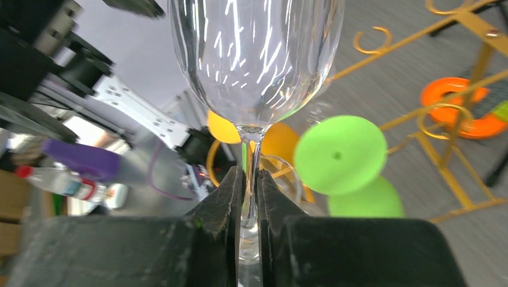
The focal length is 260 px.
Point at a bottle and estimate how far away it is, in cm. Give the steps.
Position in the image: (51, 179)
Edges: (59, 193), (65, 171)
Span in pixels = sqrt((65 - 59)**2 + (193 - 171)**2) = 23 px
Actual span ~ 6.4 cm
Depth = focal length * actual span / span in pixels = 260 * 6.4 / 23 = 72.3 cm
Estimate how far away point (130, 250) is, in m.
0.031
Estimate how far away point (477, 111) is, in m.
0.475
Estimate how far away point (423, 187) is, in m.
0.476
